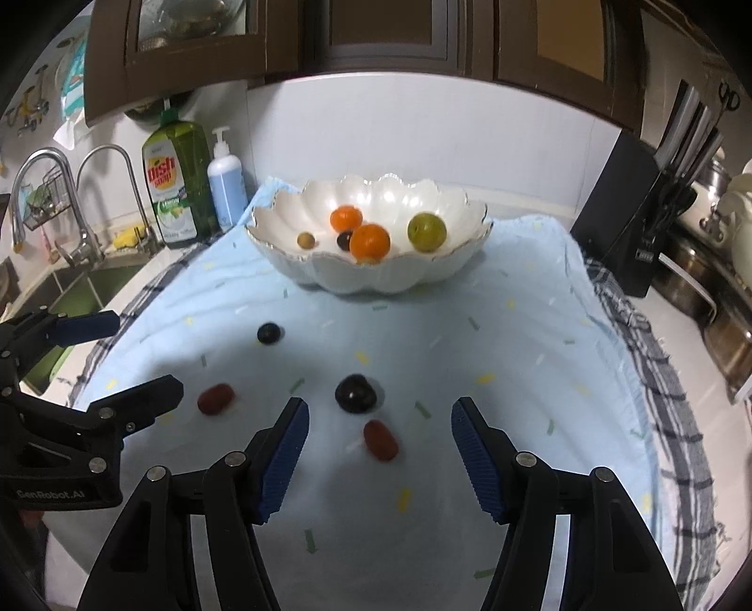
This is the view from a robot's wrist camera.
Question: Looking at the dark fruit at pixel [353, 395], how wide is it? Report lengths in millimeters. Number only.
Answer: 25

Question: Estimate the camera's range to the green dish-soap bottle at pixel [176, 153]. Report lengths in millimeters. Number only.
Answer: 302

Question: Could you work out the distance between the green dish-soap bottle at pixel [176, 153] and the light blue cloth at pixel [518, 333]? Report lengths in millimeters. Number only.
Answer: 516

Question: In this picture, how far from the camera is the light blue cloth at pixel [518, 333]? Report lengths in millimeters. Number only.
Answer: 250

